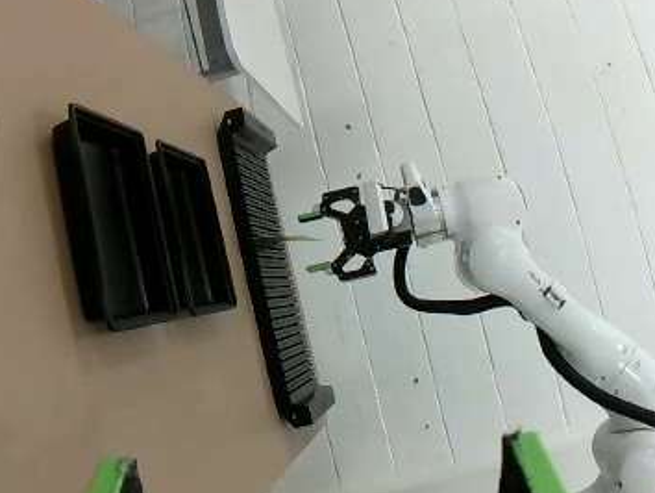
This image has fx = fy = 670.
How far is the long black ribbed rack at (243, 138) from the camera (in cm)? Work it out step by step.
Real size: about 47.0 cm
Edges: (237, 109), (310, 423)
Size in pixels = sqrt((310 - 237)^2 + (423 - 109)^2) = 322 px
Depth = focal length * real size / size in pixels = 670 * 47.0 / 322 = 97.8 cm
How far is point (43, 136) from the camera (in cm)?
50.4
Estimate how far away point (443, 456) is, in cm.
204.6
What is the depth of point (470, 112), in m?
2.098
